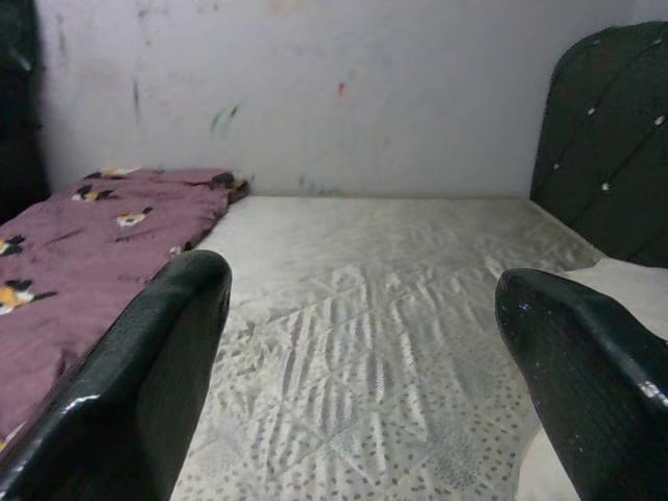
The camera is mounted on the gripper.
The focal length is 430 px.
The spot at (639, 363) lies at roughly 0.061 metres from the camera.
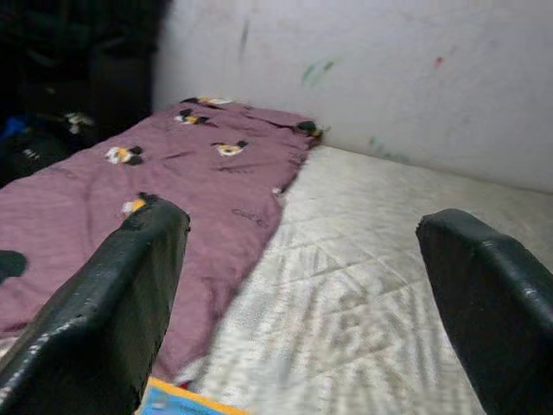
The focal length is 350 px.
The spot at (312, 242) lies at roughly 0.804 metres from the camera.
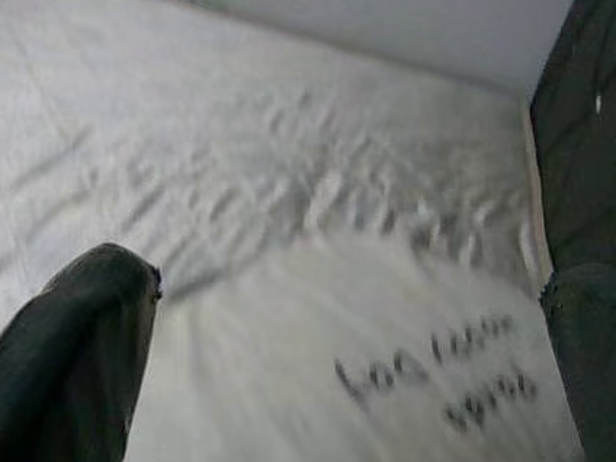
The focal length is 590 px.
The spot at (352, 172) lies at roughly 0.863 metres from the camera.
